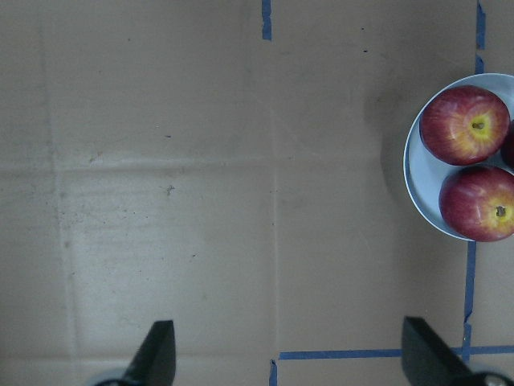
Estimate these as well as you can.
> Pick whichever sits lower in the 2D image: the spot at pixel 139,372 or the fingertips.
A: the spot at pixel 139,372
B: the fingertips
A
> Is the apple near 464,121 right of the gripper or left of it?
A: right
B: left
A
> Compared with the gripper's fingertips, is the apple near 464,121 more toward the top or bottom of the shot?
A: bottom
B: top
B
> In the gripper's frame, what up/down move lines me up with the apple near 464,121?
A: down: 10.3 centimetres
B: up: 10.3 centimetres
B
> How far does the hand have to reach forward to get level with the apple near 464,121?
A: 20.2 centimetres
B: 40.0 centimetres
A
